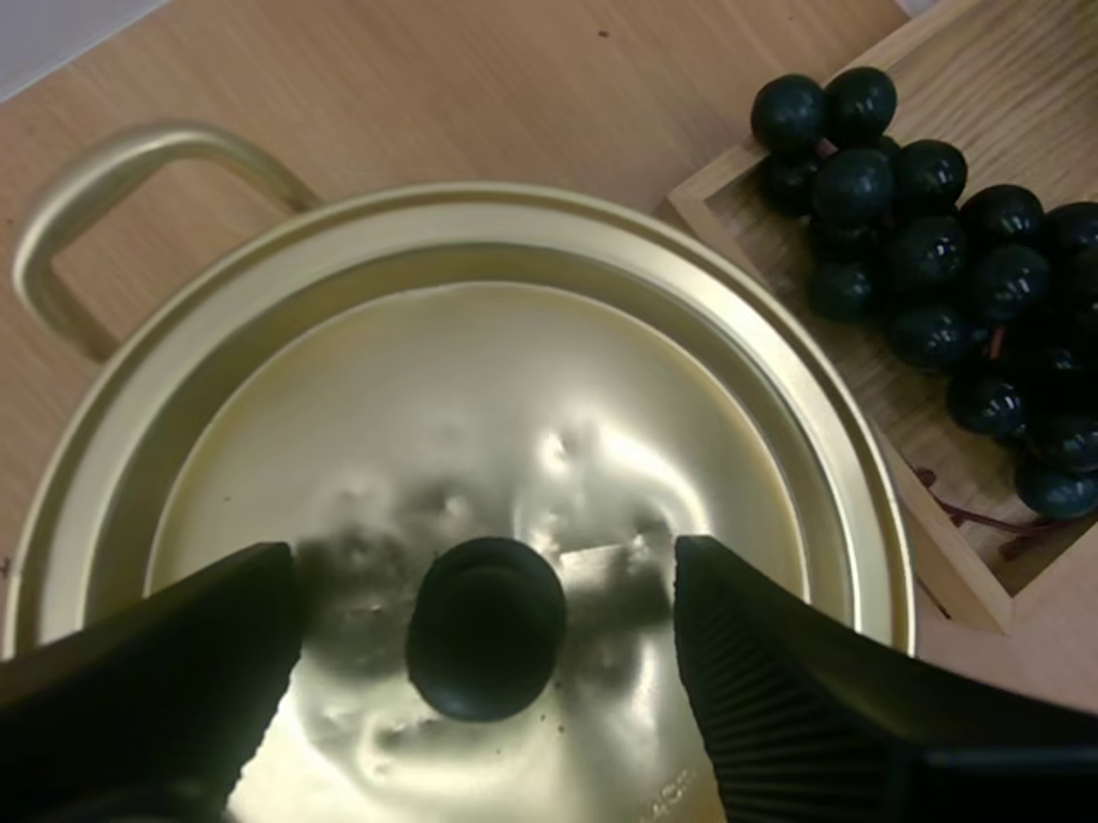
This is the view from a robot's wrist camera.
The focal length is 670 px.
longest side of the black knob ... 3.3 centimetres
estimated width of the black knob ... 2.3 centimetres
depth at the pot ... 14.0 centimetres
